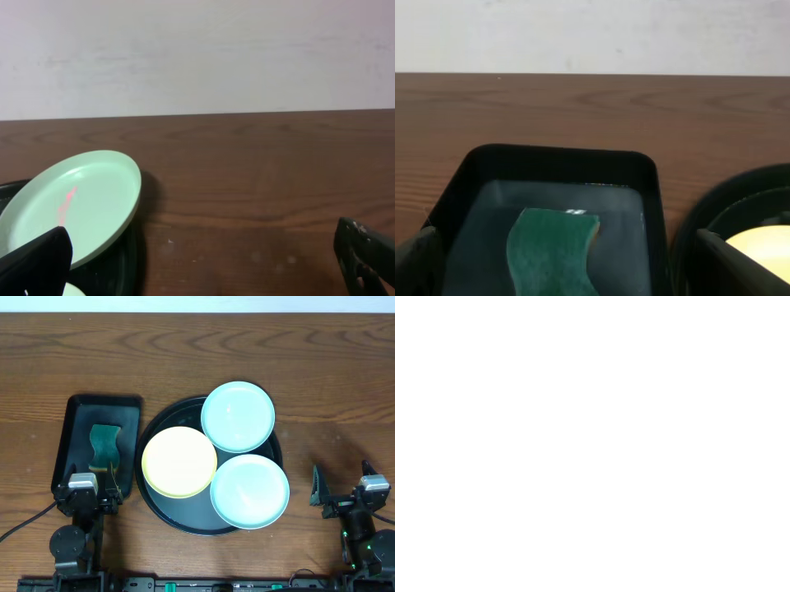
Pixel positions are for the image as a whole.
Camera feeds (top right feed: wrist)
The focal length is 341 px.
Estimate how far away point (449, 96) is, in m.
0.56
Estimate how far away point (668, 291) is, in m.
0.23
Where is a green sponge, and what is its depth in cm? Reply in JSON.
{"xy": [554, 261], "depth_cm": 24.8}
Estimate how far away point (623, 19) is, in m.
0.56
